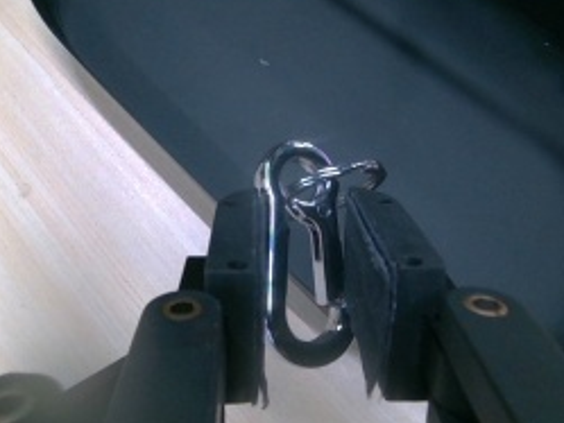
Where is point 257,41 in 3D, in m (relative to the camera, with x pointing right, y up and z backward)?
(-0.011, 0.075, -0.214)

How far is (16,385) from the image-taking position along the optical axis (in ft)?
0.19

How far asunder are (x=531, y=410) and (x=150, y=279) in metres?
0.16

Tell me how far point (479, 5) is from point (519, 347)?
0.19 m

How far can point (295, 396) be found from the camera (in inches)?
6.99

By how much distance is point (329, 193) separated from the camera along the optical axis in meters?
0.11

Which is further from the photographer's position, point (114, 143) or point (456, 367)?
point (114, 143)

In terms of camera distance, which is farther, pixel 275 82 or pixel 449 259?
pixel 275 82

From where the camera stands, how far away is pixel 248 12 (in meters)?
0.22

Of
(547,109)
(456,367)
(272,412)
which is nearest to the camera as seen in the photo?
(456,367)

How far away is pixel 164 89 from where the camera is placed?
210mm

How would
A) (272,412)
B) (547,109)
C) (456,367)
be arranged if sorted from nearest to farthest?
(456,367) → (272,412) → (547,109)

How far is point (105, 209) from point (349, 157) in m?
0.10

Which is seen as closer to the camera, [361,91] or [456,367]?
[456,367]

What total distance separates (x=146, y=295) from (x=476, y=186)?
135 mm

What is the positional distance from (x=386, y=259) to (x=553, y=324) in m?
0.13

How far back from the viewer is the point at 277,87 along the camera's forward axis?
20.8 cm

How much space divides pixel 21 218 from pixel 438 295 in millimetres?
179

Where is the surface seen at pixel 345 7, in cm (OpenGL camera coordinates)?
(2.8, 9.0, -21.7)

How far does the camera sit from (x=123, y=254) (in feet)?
0.63

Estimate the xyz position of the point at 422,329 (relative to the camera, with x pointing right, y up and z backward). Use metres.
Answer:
(0.022, -0.018, -0.078)

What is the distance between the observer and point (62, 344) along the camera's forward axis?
18.4cm

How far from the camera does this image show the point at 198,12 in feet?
0.72
